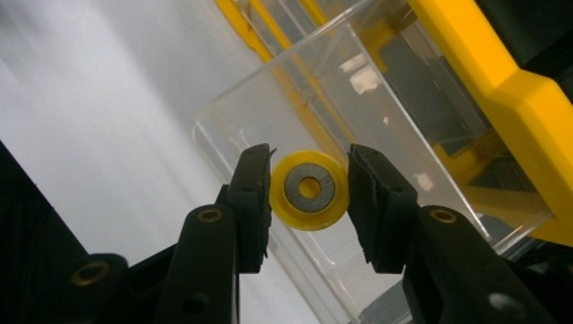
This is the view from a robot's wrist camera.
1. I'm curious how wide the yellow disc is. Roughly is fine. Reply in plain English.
Just about 2 centimeters.
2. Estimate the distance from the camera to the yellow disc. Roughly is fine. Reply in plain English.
It's roughly 9 centimeters from the lens.
